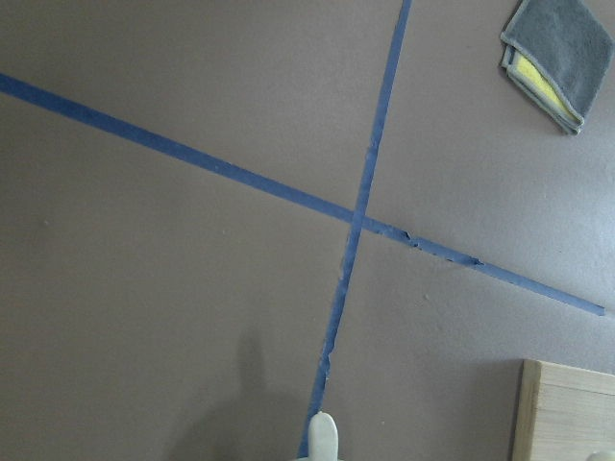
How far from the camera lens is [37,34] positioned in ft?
0.833

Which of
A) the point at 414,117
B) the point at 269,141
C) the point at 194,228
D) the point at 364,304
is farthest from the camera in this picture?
the point at 414,117

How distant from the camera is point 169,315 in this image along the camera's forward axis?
281 millimetres

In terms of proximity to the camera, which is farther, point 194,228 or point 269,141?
point 269,141

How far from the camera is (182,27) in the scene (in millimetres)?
290

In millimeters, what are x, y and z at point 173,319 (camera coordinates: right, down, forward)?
(-85, 54, 282)

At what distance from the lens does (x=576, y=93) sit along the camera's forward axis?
1.483 feet

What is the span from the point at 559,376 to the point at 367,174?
27.2 centimetres

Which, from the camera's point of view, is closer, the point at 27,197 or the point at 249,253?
the point at 27,197

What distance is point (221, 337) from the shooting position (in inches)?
11.59

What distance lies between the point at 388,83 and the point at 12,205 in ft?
0.910

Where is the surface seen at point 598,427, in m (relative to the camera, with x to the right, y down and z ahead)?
(0.288, 0.193, 0.440)

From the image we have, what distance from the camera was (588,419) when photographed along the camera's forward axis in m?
0.434

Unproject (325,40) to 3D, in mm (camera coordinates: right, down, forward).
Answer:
(13, -145, 337)

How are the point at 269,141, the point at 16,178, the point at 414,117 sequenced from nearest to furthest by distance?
the point at 16,178 < the point at 269,141 < the point at 414,117

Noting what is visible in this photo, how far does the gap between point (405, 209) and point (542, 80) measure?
0.679ft

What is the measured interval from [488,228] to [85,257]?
0.329 meters

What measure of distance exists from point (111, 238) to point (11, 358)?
0.273ft

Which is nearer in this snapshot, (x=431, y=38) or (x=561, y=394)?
(x=431, y=38)

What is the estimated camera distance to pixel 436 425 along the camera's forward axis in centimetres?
37.1

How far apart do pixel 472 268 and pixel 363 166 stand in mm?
140

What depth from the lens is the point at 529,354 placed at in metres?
0.425

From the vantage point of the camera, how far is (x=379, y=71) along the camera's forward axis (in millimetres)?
358
